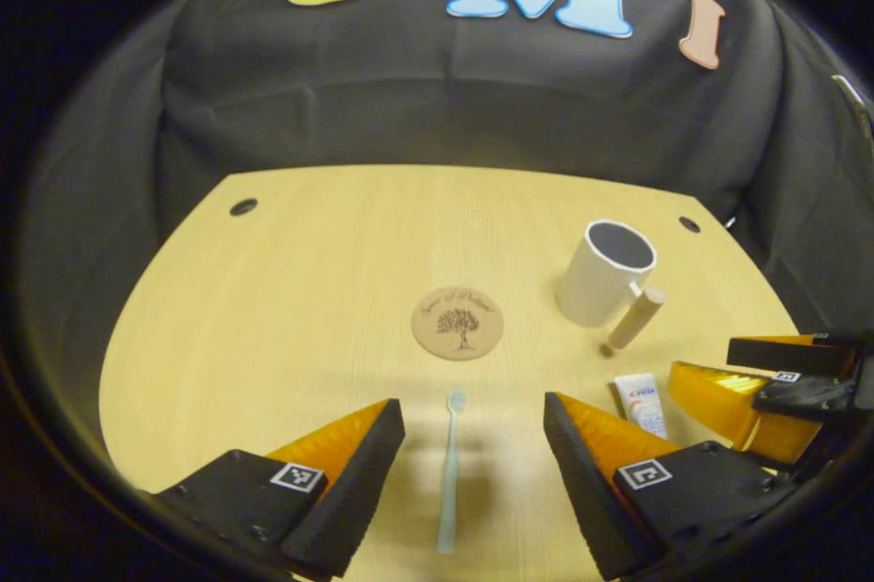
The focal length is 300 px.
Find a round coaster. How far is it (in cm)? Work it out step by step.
Location: (455, 317)
Endpoints: (411, 323), (502, 323)
Span in pixels = 502 − 411 = 91 px
Actual span ≈ 9.3 cm
Depth = focal length × actual span / span in pixels = 300 × 9.3 / 91 = 30.7 cm
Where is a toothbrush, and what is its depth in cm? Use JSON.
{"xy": [459, 404], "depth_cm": 24.1}
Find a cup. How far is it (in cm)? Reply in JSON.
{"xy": [597, 270], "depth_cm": 27.0}
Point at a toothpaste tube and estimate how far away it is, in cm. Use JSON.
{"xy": [635, 385], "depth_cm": 24.2}
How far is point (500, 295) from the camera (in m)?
0.34
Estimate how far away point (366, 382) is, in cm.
24.3
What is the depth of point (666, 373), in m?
0.28
